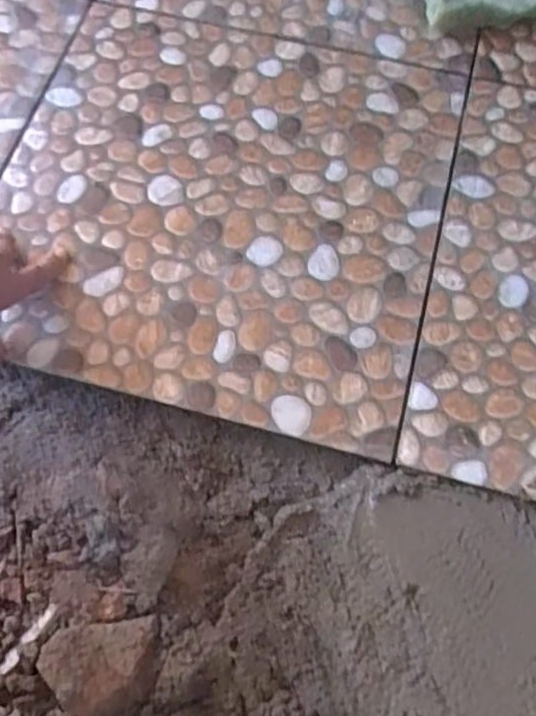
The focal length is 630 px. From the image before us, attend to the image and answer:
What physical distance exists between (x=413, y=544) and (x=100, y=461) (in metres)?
0.253

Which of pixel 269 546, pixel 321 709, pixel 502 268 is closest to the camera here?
pixel 321 709

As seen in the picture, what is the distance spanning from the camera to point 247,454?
1.702 feet

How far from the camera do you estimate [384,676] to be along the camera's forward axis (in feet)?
1.459

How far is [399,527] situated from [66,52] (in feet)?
1.792

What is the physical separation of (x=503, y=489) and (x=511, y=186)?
0.915ft

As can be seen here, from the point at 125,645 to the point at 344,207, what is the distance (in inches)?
15.72

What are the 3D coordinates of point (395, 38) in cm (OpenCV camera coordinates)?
(13.1, -33.1, 64.4)

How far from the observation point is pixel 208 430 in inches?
20.74

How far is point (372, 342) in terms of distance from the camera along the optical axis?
0.525 m

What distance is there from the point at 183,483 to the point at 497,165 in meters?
0.406

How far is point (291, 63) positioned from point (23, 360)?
389mm

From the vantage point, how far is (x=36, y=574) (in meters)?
0.504

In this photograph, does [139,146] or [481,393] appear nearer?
[481,393]

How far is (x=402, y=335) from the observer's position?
527 mm

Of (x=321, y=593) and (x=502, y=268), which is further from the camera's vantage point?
(x=502, y=268)

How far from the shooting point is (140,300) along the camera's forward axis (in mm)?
537

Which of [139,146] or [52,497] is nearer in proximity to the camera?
[52,497]

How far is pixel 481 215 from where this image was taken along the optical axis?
568 millimetres

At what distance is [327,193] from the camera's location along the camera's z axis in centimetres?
57.2

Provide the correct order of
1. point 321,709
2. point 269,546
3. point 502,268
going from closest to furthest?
1. point 321,709
2. point 269,546
3. point 502,268

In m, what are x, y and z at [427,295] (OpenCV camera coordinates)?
(0.137, -0.054, 0.539)

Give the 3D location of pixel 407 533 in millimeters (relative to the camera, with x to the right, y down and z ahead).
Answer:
(105, 130, 478)
